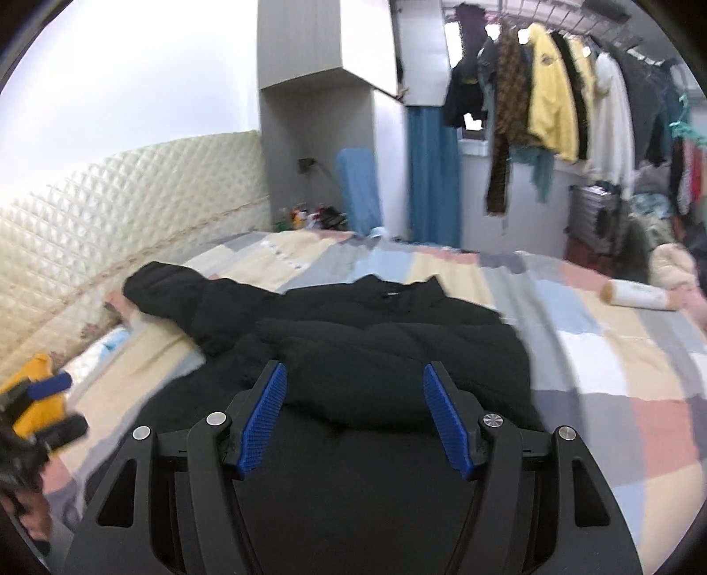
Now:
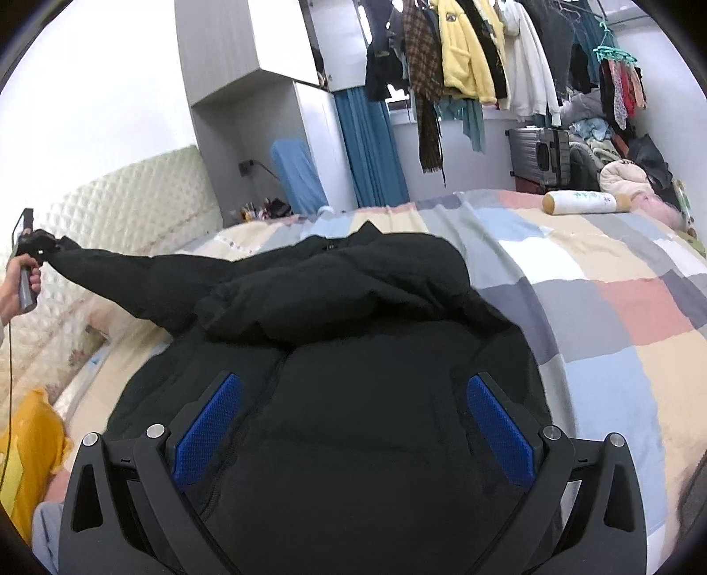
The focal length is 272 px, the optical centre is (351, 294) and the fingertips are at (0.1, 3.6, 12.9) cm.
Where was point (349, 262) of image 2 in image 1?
[424, 353]
